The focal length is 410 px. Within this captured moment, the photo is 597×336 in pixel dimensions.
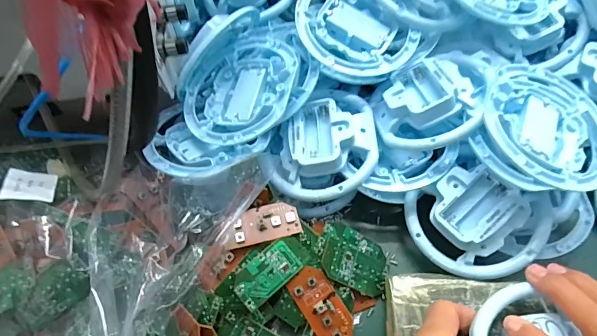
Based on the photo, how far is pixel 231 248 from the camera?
0.31 metres

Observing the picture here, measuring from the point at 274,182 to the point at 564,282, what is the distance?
213 mm

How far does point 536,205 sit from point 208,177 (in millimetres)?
247

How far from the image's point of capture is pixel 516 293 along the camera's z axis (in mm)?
275

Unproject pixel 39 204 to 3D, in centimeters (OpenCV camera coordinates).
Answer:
(-17.2, 2.4, 26.9)

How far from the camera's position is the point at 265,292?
0.30 m

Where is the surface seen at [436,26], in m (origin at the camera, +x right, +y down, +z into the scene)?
(0.120, -0.124, 0.353)

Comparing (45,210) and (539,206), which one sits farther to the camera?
(539,206)

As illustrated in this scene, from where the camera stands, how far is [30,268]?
0.868ft

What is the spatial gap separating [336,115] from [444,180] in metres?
0.10

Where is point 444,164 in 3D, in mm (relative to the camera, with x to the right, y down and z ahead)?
(116, -3, 322)

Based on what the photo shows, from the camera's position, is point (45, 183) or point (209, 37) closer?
point (45, 183)

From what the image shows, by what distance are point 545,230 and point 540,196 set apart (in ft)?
0.09

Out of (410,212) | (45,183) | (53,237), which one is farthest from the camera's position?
(410,212)

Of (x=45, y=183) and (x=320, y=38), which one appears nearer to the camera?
(x=45, y=183)

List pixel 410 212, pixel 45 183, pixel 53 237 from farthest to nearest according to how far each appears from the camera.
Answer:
pixel 410 212
pixel 45 183
pixel 53 237

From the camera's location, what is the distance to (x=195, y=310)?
11.73 inches

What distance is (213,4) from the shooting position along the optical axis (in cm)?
41.6

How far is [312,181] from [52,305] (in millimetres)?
205

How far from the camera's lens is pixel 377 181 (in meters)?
0.32

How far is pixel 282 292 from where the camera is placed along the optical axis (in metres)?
0.31

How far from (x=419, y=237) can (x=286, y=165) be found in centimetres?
12.1

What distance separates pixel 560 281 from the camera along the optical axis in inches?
10.27
